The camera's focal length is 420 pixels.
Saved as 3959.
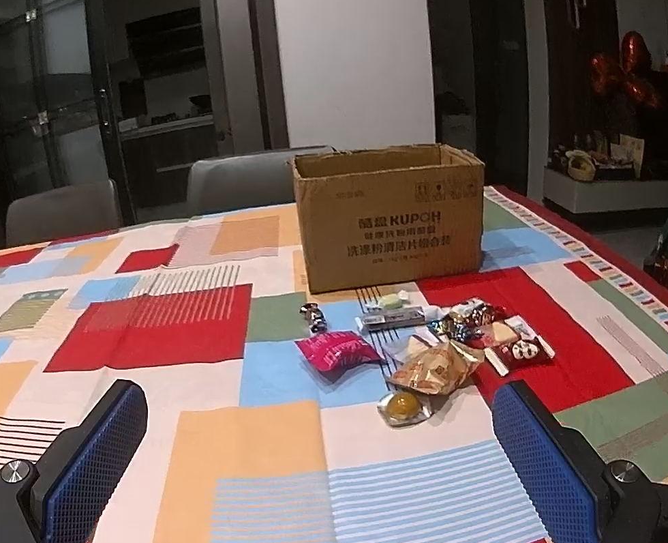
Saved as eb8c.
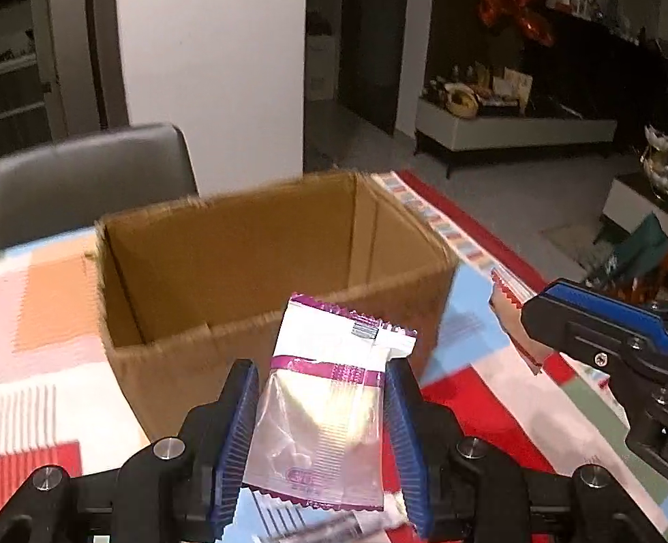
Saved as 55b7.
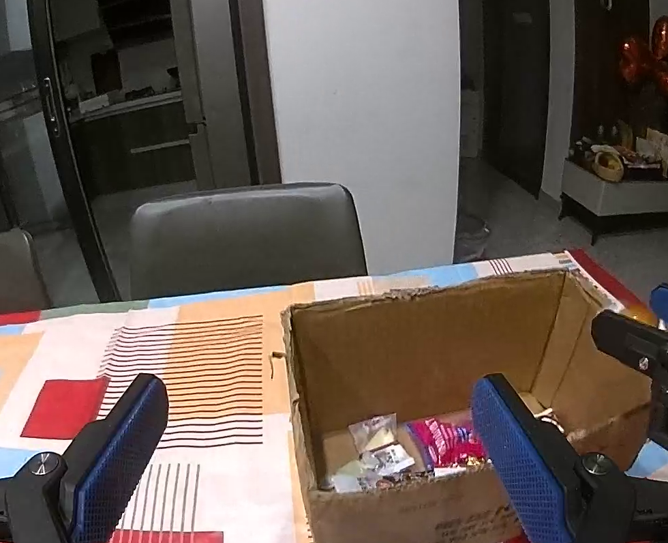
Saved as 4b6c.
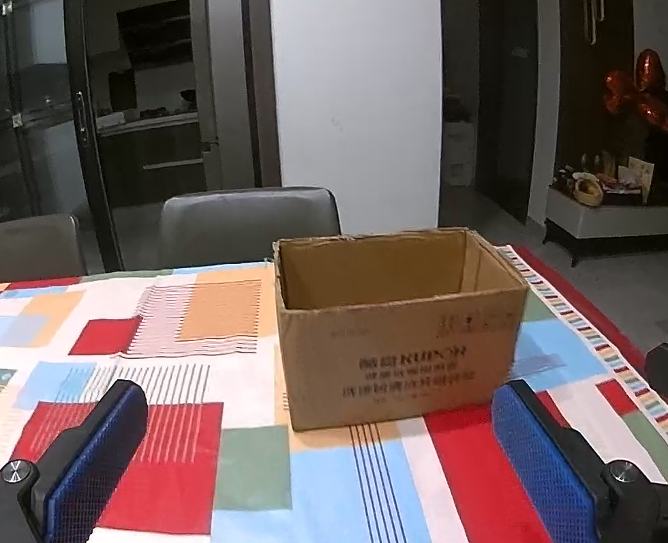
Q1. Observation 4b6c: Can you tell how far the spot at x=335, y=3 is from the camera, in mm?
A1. 1191

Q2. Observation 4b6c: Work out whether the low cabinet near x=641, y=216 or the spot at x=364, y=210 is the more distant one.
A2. low cabinet near x=641, y=216

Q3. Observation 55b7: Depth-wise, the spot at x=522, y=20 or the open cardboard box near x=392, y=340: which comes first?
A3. open cardboard box near x=392, y=340

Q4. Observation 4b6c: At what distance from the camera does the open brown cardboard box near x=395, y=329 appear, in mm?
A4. 354

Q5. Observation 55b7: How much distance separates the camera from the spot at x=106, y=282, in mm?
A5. 1468

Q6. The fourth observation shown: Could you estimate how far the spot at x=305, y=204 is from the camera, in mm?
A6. 808

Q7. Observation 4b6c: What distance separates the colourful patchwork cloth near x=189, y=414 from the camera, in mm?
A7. 425

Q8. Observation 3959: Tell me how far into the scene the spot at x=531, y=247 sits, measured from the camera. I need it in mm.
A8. 606

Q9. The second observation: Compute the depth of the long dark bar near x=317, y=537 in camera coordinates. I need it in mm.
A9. 246

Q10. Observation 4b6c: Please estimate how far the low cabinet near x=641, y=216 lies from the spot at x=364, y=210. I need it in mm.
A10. 1921

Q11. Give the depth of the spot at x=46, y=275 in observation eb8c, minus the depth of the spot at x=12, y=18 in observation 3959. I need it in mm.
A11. -757

